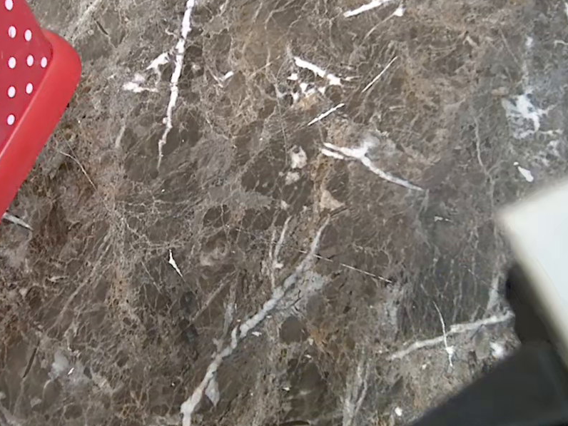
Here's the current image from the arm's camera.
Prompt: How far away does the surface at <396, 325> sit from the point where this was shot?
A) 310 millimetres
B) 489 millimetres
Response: A

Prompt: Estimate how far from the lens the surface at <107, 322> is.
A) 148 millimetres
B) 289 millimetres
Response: B

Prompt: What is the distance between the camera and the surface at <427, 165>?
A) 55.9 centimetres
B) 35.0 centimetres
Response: B

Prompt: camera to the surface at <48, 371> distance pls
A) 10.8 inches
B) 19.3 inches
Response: A

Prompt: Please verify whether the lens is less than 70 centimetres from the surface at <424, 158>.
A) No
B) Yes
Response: B

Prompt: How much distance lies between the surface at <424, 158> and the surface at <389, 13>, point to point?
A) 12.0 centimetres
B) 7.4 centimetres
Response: A

